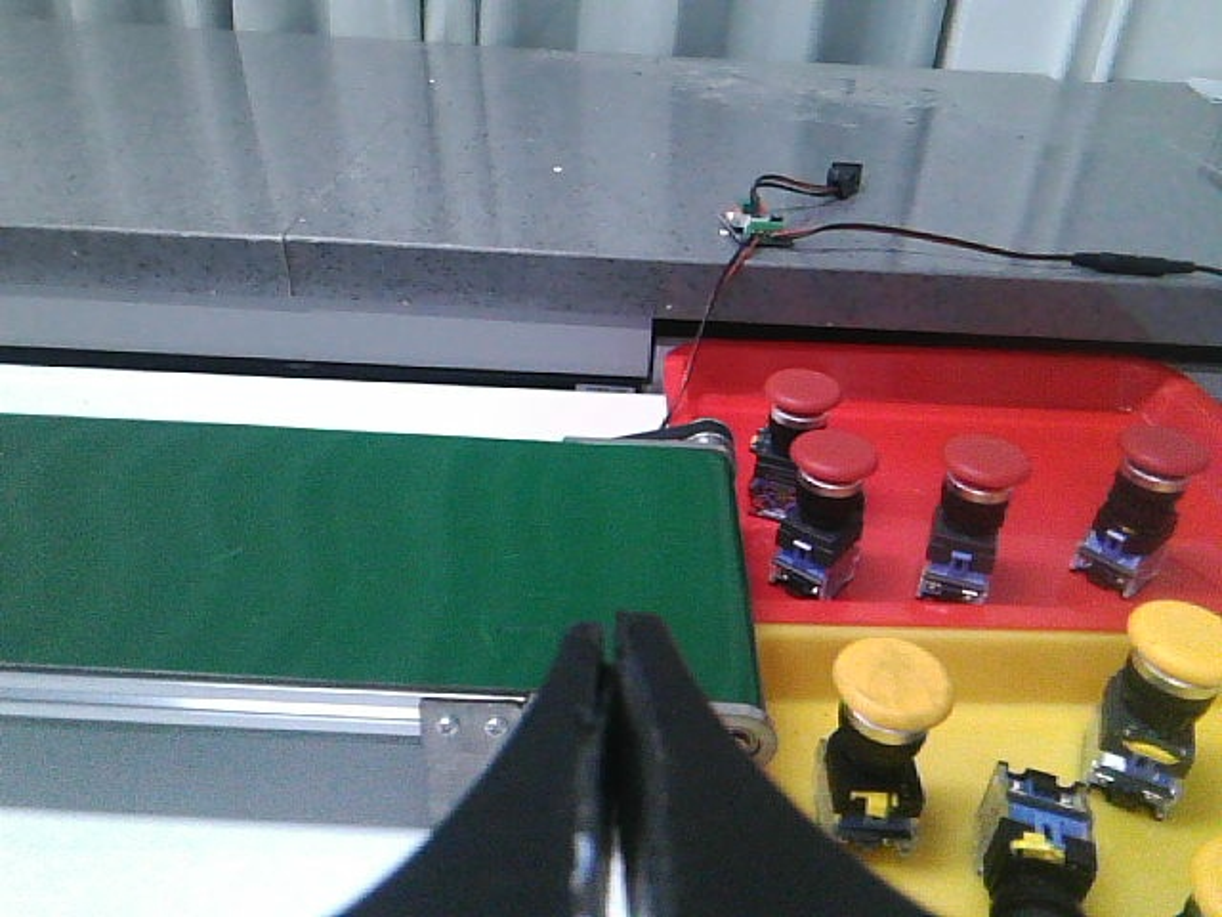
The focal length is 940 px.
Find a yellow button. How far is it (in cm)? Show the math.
Pixel: (892, 682)
Edge pixels: (835, 684), (949, 684)
Size in pixels = 949 - 835 = 114 px
True size ≈ 3.6 cm
Depth = focal length * true size / size in pixels = 940 * 3.6 / 114 = 29.7 cm
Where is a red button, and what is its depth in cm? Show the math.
Pixel: (986, 463)
Edge pixels: (948, 462), (1028, 462)
Size in pixels = 1028 - 948 = 80 px
True size ≈ 3.4 cm
Depth = focal length * true size / size in pixels = 940 * 3.4 / 80 = 40.0 cm
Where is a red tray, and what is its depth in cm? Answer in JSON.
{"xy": [1058, 405], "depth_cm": 60.5}
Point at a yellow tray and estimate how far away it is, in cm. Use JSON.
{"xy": [1028, 686], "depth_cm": 39.5}
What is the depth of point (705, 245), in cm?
57.6
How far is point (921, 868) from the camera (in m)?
0.332
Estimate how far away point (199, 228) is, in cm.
56.4
